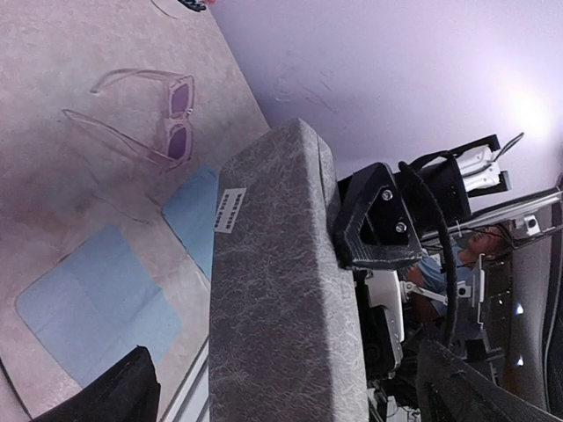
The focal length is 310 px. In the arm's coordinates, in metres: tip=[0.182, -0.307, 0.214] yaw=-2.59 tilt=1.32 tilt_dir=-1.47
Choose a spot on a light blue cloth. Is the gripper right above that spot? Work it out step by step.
Light blue cloth: at (97, 307)
Where the gripper would land: (59, 356)
Offset right in the picture ≈ 0.028 m
Offset up in the picture ≈ 0.052 m
Picture right, in the arm's axes = (cos(yaw), sin(yaw)) = (cos(-2.59), sin(-2.59)) = (-0.852, -0.524)
Picture up, in the arm's axes = (-sin(yaw), cos(yaw)) = (0.524, -0.852)
Move = offset right × picture right + offset up × picture up = 0.028 × (-0.852, -0.524) + 0.052 × (0.524, -0.852) = (0.003, -0.059) m
New position = tip + move = (0.182, -0.307) + (0.003, -0.059) = (0.185, -0.366) m
Length of the move = √(0.003² + (-0.059)²) = 0.059 m
Lined up (within 0.02 m)? 0.059 ≥ 0.02, so no
